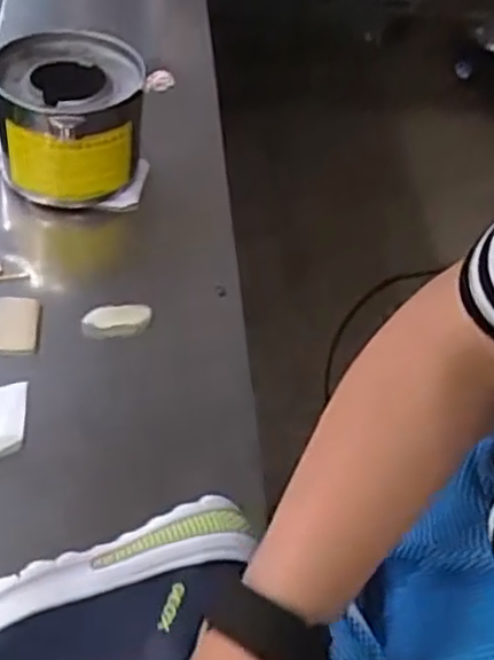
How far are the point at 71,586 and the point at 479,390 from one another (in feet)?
0.787

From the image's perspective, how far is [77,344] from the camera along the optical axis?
25.06 inches

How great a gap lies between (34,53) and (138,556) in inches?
19.38

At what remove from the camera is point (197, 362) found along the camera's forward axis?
0.648 metres

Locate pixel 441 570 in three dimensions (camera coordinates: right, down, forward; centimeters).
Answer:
(10.1, 12.4, 41.9)

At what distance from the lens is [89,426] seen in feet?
2.000

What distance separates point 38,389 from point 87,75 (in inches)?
11.93

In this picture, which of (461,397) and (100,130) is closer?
(461,397)

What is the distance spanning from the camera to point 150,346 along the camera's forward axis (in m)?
0.648

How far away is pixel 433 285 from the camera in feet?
1.262

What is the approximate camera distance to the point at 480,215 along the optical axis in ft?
6.550

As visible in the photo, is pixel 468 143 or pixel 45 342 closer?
pixel 45 342

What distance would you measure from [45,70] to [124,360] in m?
0.291

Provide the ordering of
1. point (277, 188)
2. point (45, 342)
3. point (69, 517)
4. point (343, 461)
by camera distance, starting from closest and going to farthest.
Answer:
point (343, 461) < point (69, 517) < point (45, 342) < point (277, 188)

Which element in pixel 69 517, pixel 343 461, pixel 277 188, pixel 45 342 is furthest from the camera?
pixel 277 188

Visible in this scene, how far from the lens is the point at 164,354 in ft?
2.128

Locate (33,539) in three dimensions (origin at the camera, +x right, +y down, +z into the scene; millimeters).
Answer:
(-149, 145, 542)

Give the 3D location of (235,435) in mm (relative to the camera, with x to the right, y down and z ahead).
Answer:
(-9, 82, 611)

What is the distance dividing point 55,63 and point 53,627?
0.512 m

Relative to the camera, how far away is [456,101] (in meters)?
1.941

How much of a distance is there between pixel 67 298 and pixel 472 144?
60.00 inches

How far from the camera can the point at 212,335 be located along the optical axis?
2.164 ft

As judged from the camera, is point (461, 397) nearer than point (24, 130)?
Yes
